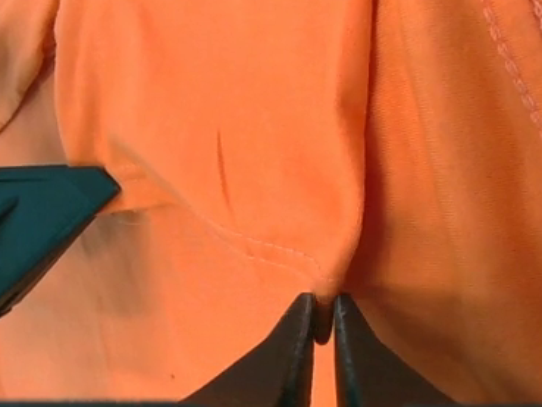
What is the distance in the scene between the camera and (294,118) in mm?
147

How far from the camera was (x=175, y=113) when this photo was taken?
190 mm

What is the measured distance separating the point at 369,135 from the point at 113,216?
16.2cm

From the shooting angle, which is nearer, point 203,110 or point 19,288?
point 203,110

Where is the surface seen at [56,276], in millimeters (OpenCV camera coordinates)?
(-123, 43, 345)

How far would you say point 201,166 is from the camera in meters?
0.181

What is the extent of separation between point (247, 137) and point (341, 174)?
0.123ft

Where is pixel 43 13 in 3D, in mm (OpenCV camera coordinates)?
(-91, -76, 245)

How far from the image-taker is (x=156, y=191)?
8.63 inches

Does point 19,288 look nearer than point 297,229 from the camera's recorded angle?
No

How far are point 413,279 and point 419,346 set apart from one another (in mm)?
18

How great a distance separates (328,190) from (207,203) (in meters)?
0.052

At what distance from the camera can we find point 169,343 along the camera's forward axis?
0.249 metres

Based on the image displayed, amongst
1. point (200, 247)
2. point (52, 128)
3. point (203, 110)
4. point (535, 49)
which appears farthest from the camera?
point (52, 128)

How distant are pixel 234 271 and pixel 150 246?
0.188 feet

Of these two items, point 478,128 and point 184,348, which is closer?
point 478,128

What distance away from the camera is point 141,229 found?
0.814 ft

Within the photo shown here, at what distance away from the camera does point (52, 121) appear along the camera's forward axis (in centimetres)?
29.3

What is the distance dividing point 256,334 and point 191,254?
0.043 m

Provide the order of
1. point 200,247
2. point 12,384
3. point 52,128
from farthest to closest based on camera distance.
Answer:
1. point 12,384
2. point 52,128
3. point 200,247

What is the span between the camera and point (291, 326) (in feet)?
0.382

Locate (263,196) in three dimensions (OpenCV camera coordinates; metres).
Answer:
(-0.002, -0.002, 0.159)

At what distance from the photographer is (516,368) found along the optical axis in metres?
0.117
